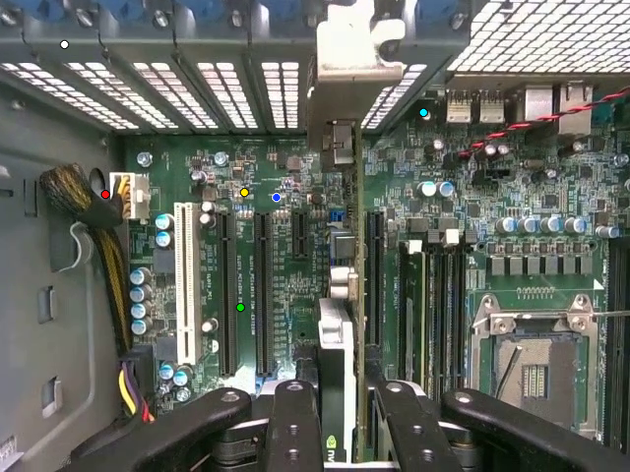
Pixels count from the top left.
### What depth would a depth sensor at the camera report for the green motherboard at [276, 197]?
21.7 centimetres

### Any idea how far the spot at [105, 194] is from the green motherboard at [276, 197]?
9.0 centimetres

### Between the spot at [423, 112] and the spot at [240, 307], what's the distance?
14.6 centimetres

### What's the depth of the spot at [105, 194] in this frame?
20.3 centimetres

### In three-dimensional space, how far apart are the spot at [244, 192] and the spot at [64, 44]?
11.7 centimetres

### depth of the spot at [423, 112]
20.6 centimetres

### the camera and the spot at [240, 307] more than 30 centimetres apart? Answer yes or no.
no

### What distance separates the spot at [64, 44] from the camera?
10.6 centimetres

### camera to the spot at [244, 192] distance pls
21.6 centimetres

